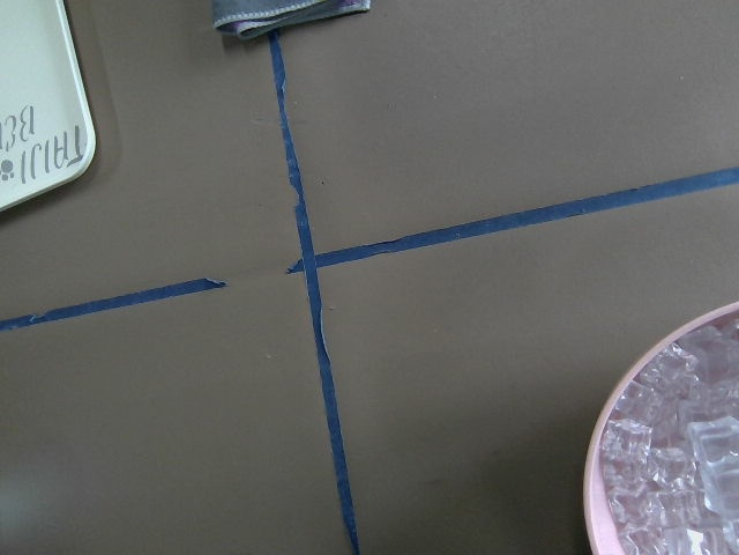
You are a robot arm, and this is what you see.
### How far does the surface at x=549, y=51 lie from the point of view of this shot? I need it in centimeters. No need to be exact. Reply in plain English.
Around 36 cm.

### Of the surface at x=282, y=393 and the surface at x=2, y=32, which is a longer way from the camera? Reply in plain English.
Looks like the surface at x=2, y=32.

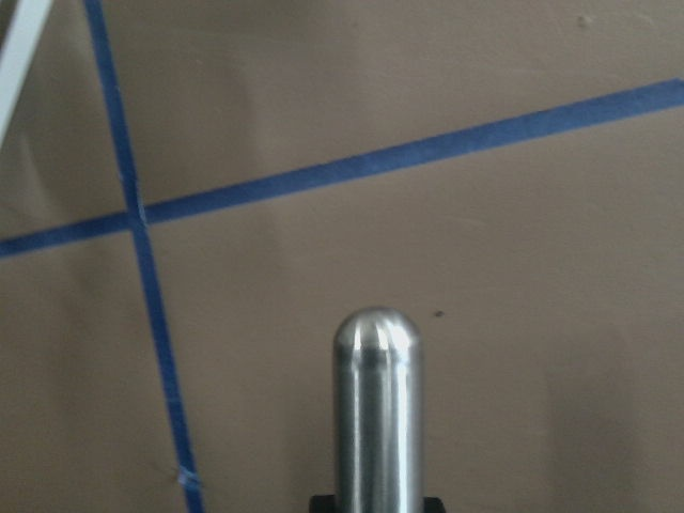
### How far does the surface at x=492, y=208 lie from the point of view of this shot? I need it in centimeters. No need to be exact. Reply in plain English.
Around 20 cm.

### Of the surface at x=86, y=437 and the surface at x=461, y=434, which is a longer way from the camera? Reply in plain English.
Looks like the surface at x=86, y=437.

